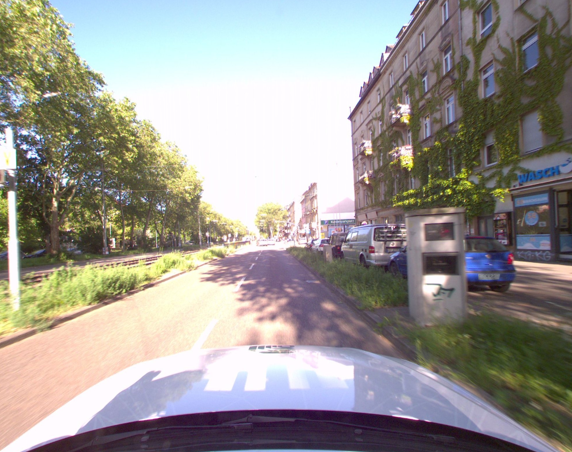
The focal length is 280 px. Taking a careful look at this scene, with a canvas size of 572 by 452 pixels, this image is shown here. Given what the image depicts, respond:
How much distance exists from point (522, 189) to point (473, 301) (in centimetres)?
1166

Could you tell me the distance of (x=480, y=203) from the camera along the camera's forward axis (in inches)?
670

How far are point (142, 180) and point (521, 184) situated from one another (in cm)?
3101

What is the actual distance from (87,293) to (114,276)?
3.10 feet

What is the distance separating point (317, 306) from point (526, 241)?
13337 millimetres

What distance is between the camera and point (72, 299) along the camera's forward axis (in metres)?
5.73

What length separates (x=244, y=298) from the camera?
23.6ft

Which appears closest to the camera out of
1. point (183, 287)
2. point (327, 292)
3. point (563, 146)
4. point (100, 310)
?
point (100, 310)

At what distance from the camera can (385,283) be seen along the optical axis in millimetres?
6902

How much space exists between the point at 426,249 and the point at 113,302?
6909 millimetres

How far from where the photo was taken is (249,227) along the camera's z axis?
67086 mm

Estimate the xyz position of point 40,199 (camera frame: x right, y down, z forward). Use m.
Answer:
(-24.34, -2.54, 26.28)

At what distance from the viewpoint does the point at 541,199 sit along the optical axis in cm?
1357

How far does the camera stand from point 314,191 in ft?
228

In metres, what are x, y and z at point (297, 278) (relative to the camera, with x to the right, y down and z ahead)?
(0.39, 2.07, 11.00)

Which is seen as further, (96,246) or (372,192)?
(96,246)

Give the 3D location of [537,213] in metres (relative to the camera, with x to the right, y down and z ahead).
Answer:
(11.44, -0.52, 13.77)

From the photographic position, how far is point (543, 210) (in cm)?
1545

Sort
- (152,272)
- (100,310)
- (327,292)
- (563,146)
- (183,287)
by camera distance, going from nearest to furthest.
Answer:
(100,310) → (327,292) → (183,287) → (152,272) → (563,146)

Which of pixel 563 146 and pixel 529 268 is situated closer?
pixel 529 268

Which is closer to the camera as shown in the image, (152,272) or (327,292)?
(327,292)

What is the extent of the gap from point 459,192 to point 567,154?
6277mm

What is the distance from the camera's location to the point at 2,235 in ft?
122
